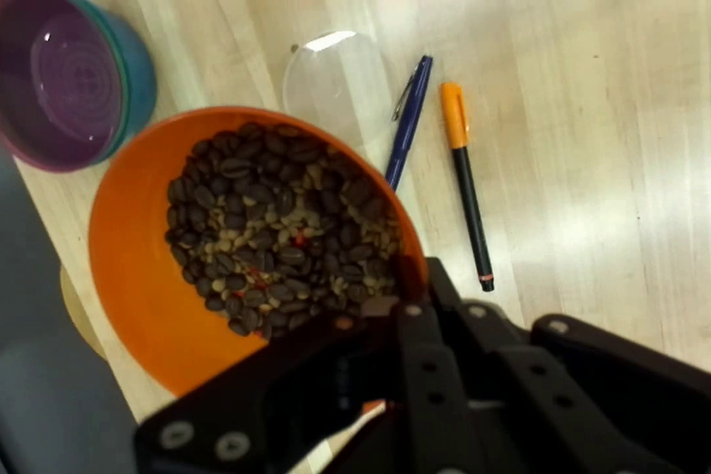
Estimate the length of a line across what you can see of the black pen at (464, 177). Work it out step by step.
True size ≈ 14.4 cm
Endpoints: (449, 83), (484, 291)
Size in the image = √((484 − 449)² + (291 − 83)²) = 211 px
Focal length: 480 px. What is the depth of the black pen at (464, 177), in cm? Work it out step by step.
Distance = focal length × true size ÷ size in the image = 480 × 14.4 ÷ 211 = 32.8 cm
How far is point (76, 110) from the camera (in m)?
0.367
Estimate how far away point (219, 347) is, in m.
0.203
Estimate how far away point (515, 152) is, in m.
0.313
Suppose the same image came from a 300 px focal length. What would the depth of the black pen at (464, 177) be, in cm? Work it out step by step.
Distance = focal length × true size ÷ size in the image = 300 × 14.4 ÷ 211 = 20.5 cm
